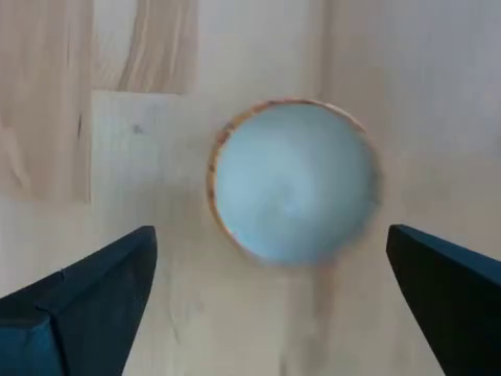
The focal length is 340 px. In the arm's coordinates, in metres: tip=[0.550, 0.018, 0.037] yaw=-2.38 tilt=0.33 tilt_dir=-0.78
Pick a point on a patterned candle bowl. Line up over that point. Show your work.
Patterned candle bowl: at (295, 177)
Spot straight below the gripper: (274, 231)
Error right in the image ~ 0.008 m
Error up in the image ~ 0.023 m
Image right, in the arm's axes = (cos(yaw), sin(yaw)) = (cos(-2.38), sin(-2.38)) = (-0.724, -0.690)
Image up, in the arm's axes = (-sin(yaw), cos(yaw)) = (0.690, -0.724)
Move = error right * image right + error up * image up = 0.008 * (-0.724, -0.690) + 0.023 * (0.690, -0.724) = (0.010, -0.022) m
New position = tip + move = (0.550, 0.018) + (0.010, -0.022) = (0.560, -0.004) m
Length of the move = sqrt(0.010**2 + (-0.022)**2) = 0.024 m
Lined up before the move (within 0.02 m)? 0.024 >= 0.02, so no
